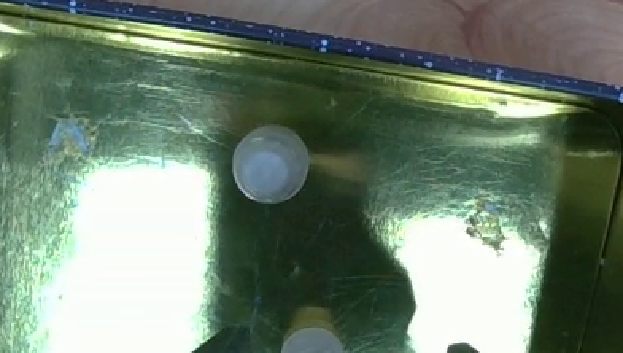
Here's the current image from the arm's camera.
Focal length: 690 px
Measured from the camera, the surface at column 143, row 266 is 0.17 metres away.
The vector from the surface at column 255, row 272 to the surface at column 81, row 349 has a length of 0.05 metres.
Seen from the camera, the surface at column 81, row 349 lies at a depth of 0.17 metres.
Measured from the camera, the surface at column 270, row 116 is 0.17 metres away.
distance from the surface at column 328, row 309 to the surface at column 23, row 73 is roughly 0.09 metres
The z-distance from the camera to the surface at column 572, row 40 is 0.17 metres.
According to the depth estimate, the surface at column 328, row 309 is 0.17 metres from the camera.
